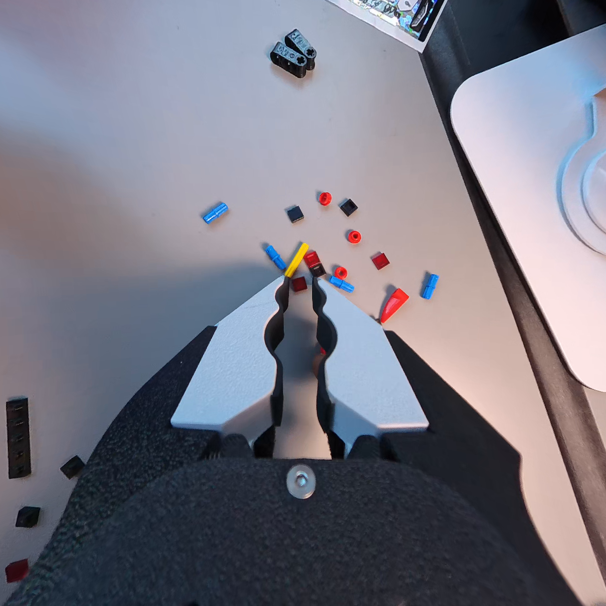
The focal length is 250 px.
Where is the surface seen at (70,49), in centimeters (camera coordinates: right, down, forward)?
(-14.0, -15.2, 15.2)

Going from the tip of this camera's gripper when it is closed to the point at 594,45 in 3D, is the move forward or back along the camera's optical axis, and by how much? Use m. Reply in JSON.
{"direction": "forward", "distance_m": 0.025}

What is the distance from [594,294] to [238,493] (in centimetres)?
23.9

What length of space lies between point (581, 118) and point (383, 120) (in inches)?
5.41

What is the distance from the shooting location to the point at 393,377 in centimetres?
7.6

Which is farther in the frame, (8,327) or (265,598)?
(8,327)

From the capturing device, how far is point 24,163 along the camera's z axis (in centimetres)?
14.7

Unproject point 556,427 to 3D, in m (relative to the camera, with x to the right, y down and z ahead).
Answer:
(0.163, 0.080, 0.163)

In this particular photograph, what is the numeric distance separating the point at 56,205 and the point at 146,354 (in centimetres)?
10.0

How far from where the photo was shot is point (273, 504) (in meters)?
0.05

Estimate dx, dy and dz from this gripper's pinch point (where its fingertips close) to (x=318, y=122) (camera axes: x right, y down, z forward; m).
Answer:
(0.010, -0.101, 0.010)

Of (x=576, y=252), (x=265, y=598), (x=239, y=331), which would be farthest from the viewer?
(x=576, y=252)

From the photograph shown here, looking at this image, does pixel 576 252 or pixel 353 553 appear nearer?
pixel 353 553

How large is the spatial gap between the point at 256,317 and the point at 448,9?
25.0 cm

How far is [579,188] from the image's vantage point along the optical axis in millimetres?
165

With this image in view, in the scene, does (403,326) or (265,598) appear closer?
(265,598)

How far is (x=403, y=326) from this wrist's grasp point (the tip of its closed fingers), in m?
0.07

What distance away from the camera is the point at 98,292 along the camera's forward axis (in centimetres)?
14.6

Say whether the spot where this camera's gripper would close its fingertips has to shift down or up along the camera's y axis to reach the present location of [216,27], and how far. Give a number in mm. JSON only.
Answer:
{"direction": "up", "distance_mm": 160}

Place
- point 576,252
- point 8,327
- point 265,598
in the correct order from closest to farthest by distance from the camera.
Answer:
point 265,598 → point 8,327 → point 576,252

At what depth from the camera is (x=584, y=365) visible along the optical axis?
0.16 m

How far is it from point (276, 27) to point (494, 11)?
0.15 m

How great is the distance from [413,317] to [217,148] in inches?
6.34

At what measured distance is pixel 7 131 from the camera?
0.15 m

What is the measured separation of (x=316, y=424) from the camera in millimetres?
152

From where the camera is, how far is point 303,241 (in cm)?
15.8

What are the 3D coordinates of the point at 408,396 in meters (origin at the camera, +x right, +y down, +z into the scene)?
(0.029, 0.026, 0.070)
